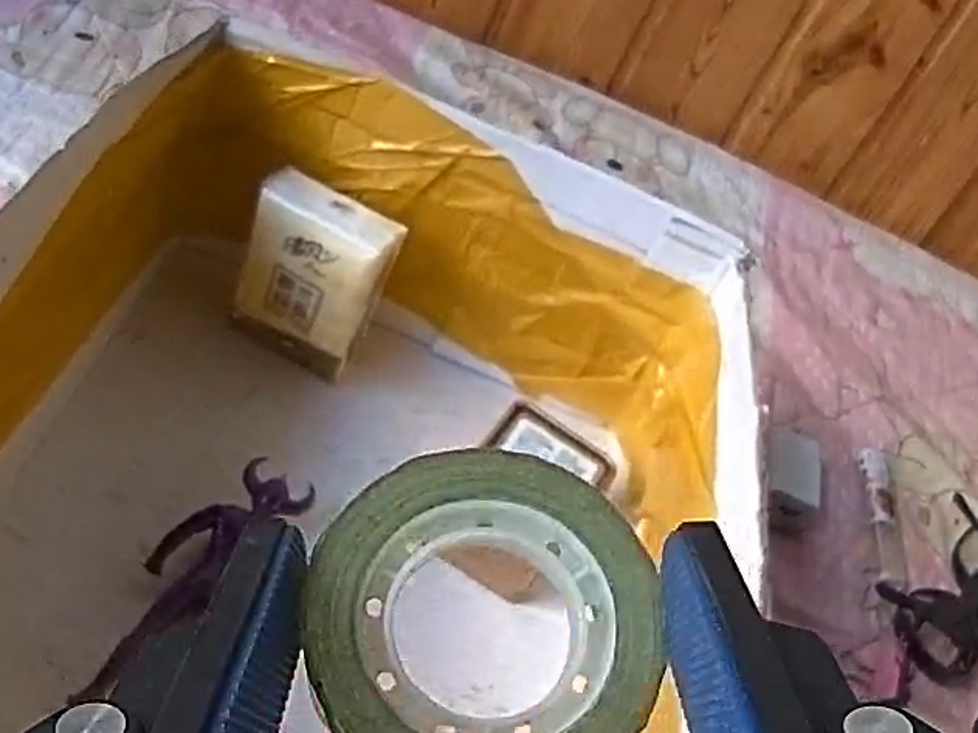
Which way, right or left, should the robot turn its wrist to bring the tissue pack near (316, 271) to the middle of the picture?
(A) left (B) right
A

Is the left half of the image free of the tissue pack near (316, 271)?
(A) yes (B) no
B

